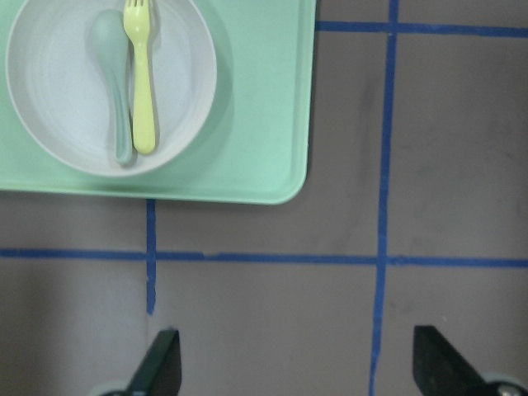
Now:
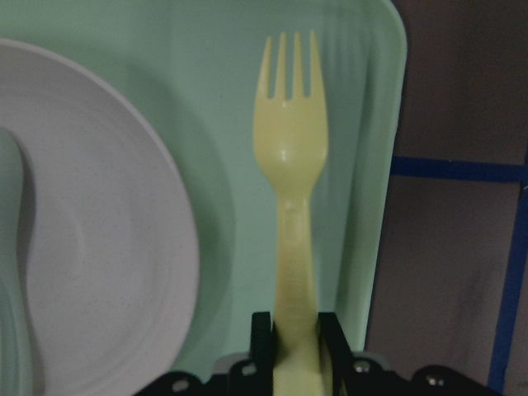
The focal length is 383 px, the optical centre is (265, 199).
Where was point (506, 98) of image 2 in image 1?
out of view
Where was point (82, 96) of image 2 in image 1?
out of view
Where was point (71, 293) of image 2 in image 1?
[156, 104]
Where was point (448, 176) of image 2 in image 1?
[348, 34]
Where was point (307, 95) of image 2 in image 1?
out of view
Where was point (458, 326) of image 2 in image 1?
[361, 117]
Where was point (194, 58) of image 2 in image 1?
out of view
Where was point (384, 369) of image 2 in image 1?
on the gripper
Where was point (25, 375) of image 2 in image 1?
[132, 152]
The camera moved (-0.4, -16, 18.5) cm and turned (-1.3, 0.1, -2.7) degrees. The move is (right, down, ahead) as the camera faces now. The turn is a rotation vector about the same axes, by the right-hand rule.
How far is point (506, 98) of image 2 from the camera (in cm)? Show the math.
Match in image 1: out of view, so can't triangulate
Estimated depth ≈ 19.6 cm
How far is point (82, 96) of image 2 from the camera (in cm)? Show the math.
Match in image 1: out of view, so can't triangulate
Estimated depth ≈ 18.1 cm
